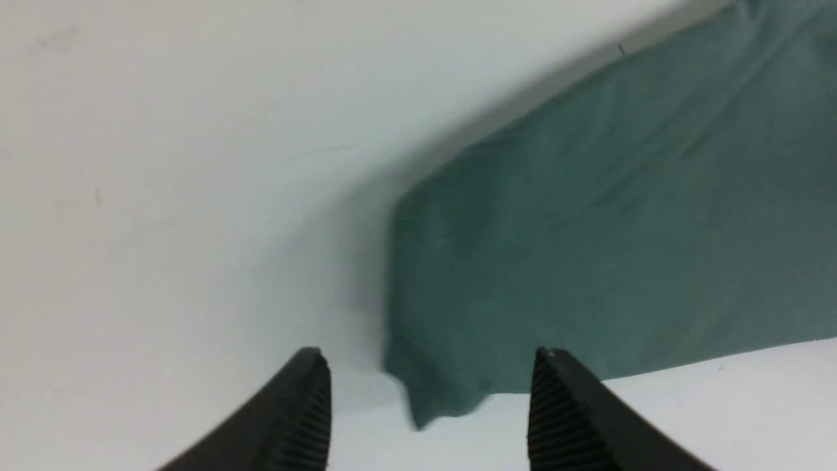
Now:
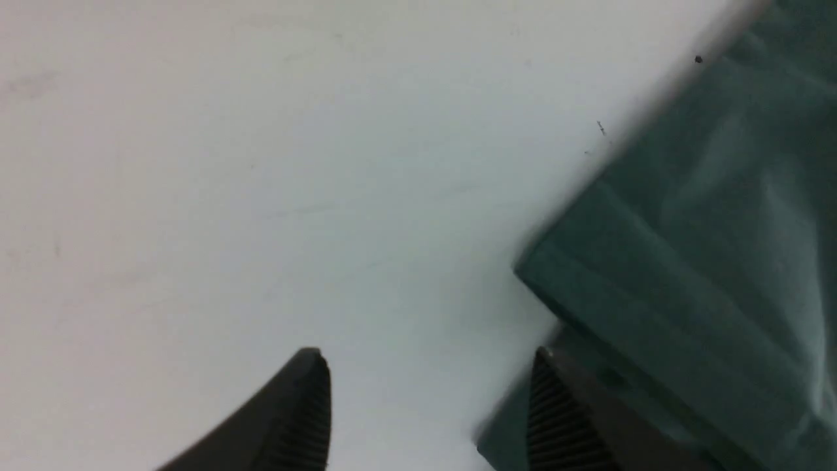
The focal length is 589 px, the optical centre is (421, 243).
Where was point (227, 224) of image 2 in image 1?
[254, 168]
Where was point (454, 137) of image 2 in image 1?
[472, 70]
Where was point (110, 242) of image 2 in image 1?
[147, 191]
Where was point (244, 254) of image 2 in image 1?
[273, 197]
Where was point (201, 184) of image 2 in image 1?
[227, 131]
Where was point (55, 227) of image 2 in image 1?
[94, 179]
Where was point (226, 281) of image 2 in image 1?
[258, 224]
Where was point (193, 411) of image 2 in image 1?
[237, 350]
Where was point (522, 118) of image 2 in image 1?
[539, 47]
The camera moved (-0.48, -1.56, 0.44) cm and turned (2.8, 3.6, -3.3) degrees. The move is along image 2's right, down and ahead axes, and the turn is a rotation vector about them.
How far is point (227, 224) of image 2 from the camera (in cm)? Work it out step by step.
Match in image 1: (254, 168)
Lens distortion: small
Corrected for the turn = (254, 168) rotated by (-2.8, -3.6, 3.3) degrees = (218, 185)
Disparity in y = 185 - 224 = -39 px
Pixels from centre = 185 - 243 = -58 px
Depth = (focal length × move down - pixels from centre × move ahead) / disparity = (589 × (-1.56) - (-58) × 0.44) / (-39) = (-918.84 - (-25.52)) / (-39) = -893.32 / (-39) = 22.9 cm
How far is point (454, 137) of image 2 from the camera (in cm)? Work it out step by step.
Match in image 1: (472, 70)
Lens distortion: small
Corrected for the turn = (472, 70) rotated by (-2.8, -3.6, 3.3) degrees = (443, 104)
Disparity in y = 104 - 137 = -33 px
Pixels from centre = 104 - 243 = -139 px
Depth = (focal length × move down - pixels from centre × move ahead) / disparity = (589 × (-1.56) - (-139) × 0.44) / (-33) = (-918.84 - (-61.16)) / (-33) = -857.68 / (-33) = 26.0 cm
